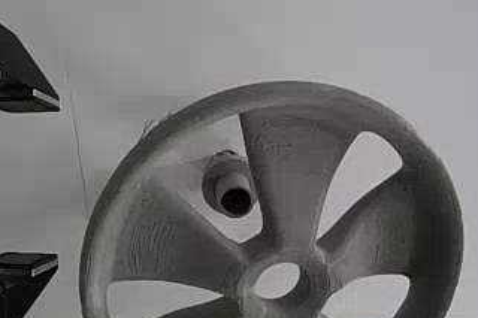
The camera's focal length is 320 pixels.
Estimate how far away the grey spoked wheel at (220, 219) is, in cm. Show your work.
True size ≈ 26.2 cm
Endpoints: (91, 219), (460, 219)
Size in pixels = 460 - 91 = 369 px
Distance from the camera = focal length · true size / size in pixels = 320 · 26.2 / 369 = 22.7 cm
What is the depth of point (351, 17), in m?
0.379
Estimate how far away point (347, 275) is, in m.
0.246
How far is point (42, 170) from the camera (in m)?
0.439
